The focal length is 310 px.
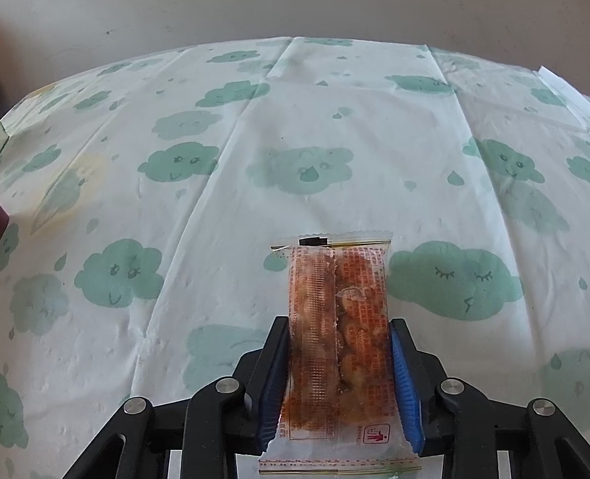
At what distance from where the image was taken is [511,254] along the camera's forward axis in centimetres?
14.0

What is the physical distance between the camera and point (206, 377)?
0.394 ft

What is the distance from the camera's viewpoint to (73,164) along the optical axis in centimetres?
23.6

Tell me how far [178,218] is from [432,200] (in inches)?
5.80

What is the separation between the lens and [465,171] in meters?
0.180

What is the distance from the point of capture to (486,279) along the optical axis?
0.133 meters

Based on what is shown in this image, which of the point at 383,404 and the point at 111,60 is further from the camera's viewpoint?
the point at 111,60

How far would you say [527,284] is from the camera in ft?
0.420

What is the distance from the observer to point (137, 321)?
0.138 meters

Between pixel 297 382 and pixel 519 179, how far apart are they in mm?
194

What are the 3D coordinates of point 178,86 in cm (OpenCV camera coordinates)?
(-13.2, -16.5, 29.9)

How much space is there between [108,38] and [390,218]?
1476mm

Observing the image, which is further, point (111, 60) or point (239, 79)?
point (111, 60)

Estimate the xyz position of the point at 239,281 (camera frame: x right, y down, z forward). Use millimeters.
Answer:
(-27, 20, 147)

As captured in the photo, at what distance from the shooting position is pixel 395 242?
0.152 m

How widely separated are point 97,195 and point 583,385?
32.2 cm

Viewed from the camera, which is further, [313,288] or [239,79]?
[239,79]

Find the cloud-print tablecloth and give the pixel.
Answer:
[285,129]
